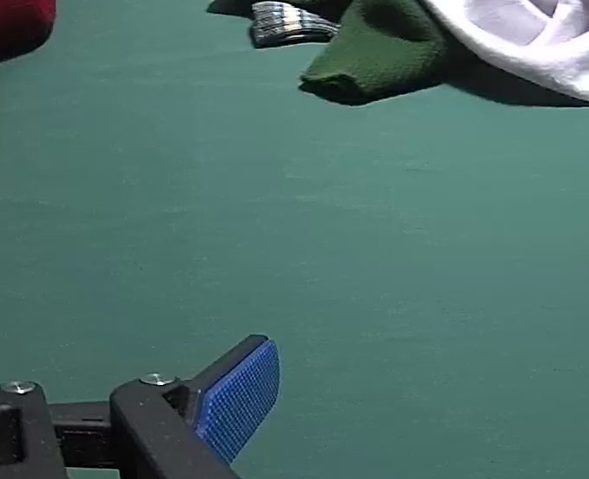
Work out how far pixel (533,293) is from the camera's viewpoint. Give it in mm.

~258 millimetres

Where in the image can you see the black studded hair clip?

I can't tell, because I don't see any black studded hair clip.

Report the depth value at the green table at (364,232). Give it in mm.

~295 millimetres

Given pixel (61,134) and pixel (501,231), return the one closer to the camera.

Pixel (501,231)

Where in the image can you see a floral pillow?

I can't see the floral pillow here.

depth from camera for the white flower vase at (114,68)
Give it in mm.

I don't see a white flower vase.

